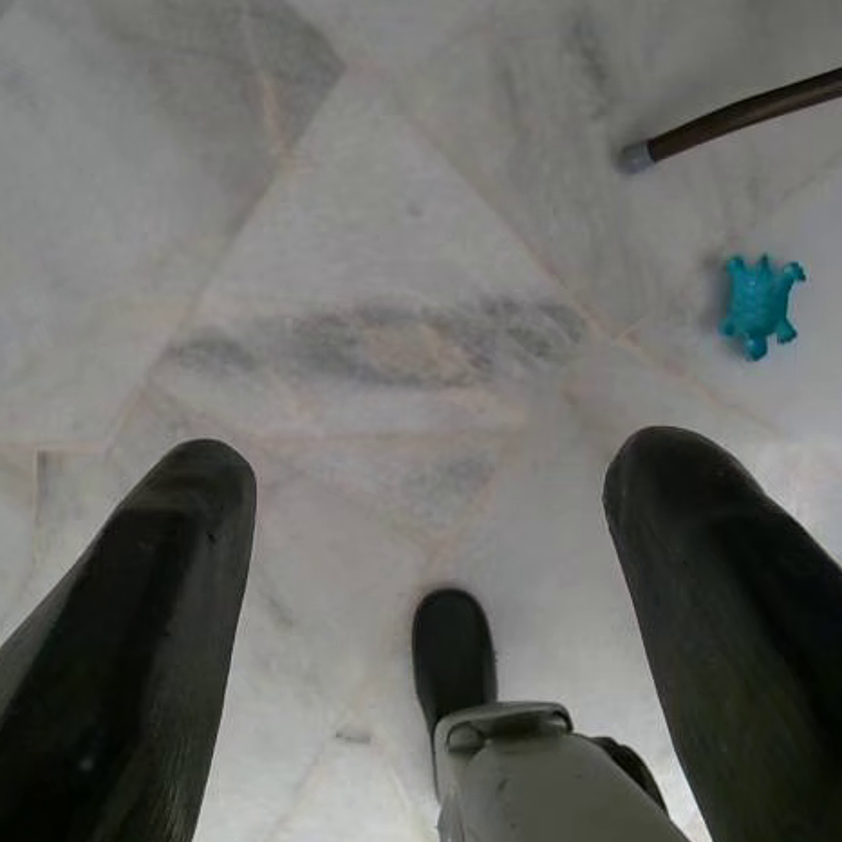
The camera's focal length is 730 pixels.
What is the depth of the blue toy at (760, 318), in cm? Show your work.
Actual size ≈ 9.1 cm
Edge pixels: (756, 360), (767, 258)
Apparent size = √((767 − 756)² + (360 − 258)²) = 103 px
Distance from the camera = focal length × actual size / apparent size = 730 × 9.1 / 103 = 64.5 cm
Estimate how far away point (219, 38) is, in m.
0.69
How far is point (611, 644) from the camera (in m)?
0.64
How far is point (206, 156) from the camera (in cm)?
68.5
